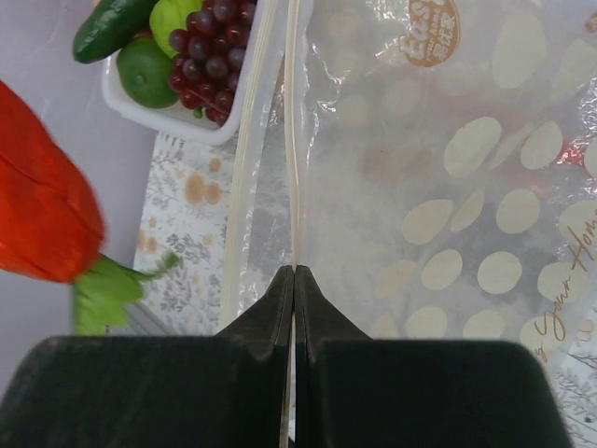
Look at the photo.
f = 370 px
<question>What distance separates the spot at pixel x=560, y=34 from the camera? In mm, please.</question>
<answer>253 mm</answer>
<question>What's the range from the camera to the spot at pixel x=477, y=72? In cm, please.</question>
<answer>26.6 cm</answer>
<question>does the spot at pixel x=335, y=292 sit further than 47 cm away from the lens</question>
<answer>nope</answer>
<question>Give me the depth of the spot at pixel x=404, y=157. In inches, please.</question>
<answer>11.3 in</answer>
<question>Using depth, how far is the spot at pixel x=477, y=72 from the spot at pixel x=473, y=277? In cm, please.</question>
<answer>15.6 cm</answer>
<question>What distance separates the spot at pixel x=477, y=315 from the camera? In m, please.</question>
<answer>0.291 m</answer>
